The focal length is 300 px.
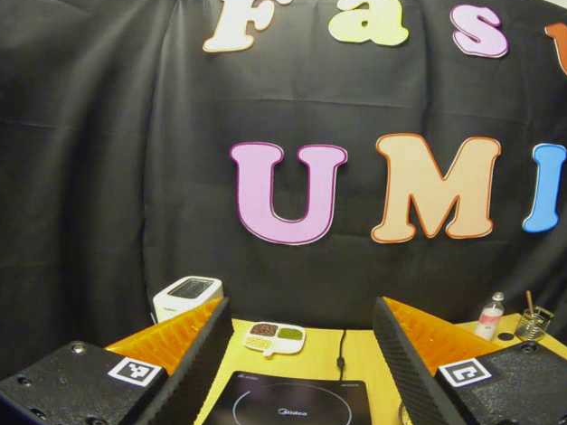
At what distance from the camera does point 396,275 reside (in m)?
0.809

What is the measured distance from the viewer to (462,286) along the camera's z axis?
2.542 ft

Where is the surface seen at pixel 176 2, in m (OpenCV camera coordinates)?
(-0.487, -0.980, 0.854)

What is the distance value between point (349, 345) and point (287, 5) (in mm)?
1277

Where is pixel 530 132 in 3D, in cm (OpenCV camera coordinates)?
(81.3, -26.2, 65.9)

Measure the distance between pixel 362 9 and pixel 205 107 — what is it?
2.190ft

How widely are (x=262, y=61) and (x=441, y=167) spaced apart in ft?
2.240

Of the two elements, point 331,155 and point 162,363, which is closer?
point 162,363

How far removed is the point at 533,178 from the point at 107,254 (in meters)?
1.403

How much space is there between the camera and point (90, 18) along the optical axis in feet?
1.832

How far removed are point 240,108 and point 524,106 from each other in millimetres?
968

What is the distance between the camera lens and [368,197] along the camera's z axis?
79.9cm

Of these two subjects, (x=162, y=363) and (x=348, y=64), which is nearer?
(x=162, y=363)

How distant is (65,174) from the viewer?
0.636 metres

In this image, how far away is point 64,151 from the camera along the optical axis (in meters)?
0.622

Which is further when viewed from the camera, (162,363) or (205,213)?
(205,213)

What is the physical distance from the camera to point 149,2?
2.457 feet

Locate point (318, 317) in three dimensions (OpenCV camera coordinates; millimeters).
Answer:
(106, 389, 873)

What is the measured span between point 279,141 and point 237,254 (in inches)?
16.51

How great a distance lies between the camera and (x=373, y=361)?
0.652m

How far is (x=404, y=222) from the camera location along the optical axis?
2.565 ft
